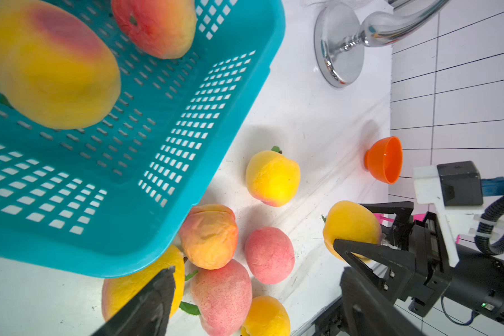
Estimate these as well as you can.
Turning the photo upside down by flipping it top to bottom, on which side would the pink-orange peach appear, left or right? Left.
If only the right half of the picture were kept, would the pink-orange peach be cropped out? Yes.
